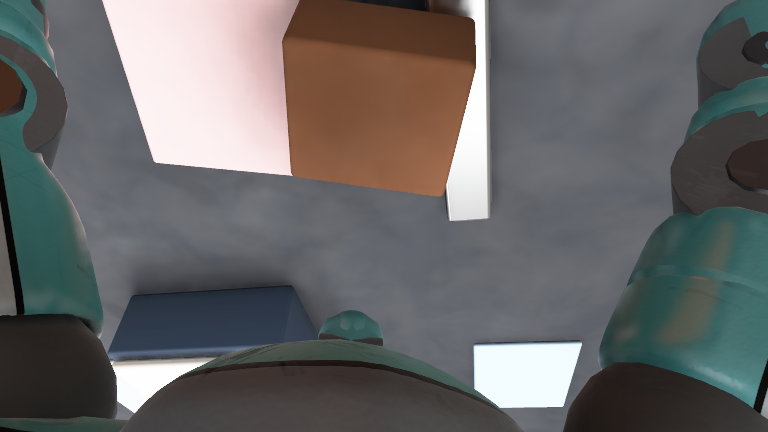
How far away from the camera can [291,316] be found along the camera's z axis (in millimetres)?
257

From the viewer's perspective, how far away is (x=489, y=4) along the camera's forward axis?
0.147m

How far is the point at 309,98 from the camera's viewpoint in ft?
0.472

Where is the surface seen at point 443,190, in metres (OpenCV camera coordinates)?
(0.019, -0.008, 0.166)

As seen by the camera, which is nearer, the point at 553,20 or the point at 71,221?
the point at 71,221

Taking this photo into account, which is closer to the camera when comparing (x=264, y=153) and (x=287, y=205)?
(x=264, y=153)

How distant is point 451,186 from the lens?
0.654 ft

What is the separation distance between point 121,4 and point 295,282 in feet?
0.488

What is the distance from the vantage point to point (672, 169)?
2.93 inches

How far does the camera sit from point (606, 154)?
0.630ft

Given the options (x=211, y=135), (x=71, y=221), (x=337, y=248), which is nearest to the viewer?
(x=71, y=221)

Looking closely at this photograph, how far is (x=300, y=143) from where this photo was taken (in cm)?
15.7

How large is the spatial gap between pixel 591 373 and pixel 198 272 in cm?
24.0

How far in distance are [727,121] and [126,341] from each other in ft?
0.866

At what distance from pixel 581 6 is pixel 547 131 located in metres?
0.046

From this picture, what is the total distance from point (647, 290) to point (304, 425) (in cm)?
5.2

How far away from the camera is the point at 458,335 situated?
296mm

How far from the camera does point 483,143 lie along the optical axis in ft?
0.600

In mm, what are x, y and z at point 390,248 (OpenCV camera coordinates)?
(3, 15, 239)

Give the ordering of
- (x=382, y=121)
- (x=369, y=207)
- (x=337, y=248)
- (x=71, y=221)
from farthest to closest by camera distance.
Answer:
(x=337, y=248) → (x=369, y=207) → (x=382, y=121) → (x=71, y=221)

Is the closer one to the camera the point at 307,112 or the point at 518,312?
the point at 307,112

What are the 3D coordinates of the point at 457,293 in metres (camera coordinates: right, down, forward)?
(0.037, 0.039, 0.264)

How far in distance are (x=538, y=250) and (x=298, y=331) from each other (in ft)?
0.408
